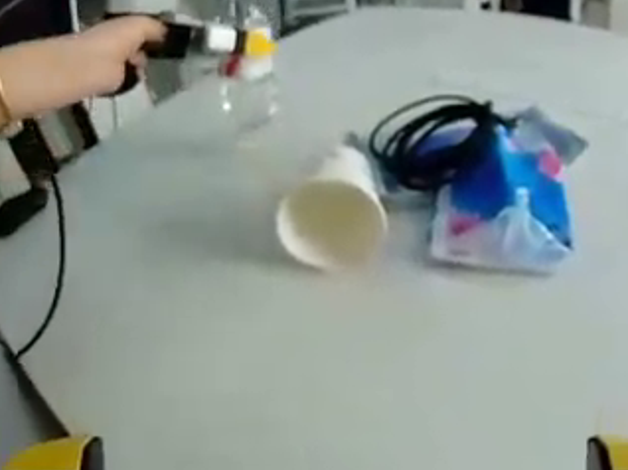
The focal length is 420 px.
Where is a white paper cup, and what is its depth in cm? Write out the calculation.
Pixel: (330, 224)
Edges: (304, 182), (374, 255)
Span in pixels = √((374 - 304)² + (255 - 182)²) = 101 px
Real span ≈ 7.1 cm
Distance from the camera = focal length × real span / span in pixels = 420 × 7.1 / 101 = 29.5 cm
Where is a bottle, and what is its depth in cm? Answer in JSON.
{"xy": [247, 85], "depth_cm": 40.0}
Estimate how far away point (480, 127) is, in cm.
31.5
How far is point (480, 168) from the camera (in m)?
0.296
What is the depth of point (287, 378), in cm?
23.4
